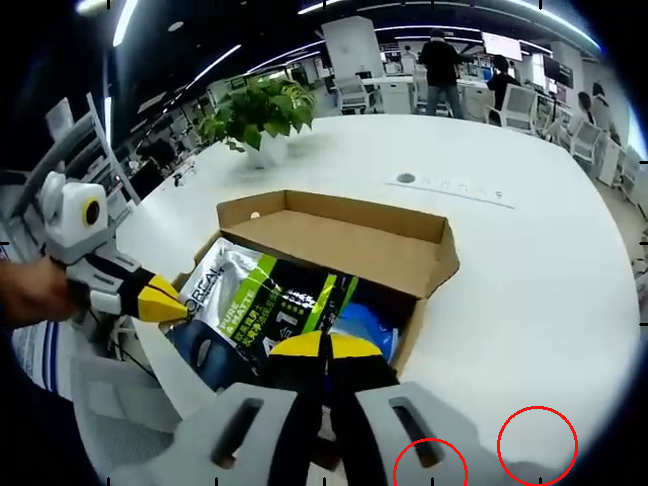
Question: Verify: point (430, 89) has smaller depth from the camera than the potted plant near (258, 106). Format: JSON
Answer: {"value": false}

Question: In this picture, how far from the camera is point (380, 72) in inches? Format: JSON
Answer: {"value_in": 153.7}

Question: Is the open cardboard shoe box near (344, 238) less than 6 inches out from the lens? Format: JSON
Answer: {"value": false}

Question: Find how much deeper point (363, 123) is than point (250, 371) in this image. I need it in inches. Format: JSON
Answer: {"value_in": 26.8}

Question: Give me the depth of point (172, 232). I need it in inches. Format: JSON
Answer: {"value_in": 22.1}

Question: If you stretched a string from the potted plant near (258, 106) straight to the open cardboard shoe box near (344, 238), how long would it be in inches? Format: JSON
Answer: {"value_in": 19.0}

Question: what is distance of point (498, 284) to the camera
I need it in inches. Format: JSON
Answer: {"value_in": 8.5}

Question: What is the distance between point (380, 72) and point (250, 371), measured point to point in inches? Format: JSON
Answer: {"value_in": 228.7}

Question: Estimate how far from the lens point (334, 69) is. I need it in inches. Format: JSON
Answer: {"value_in": 164.6}

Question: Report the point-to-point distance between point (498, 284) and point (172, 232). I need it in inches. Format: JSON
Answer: {"value_in": 31.8}

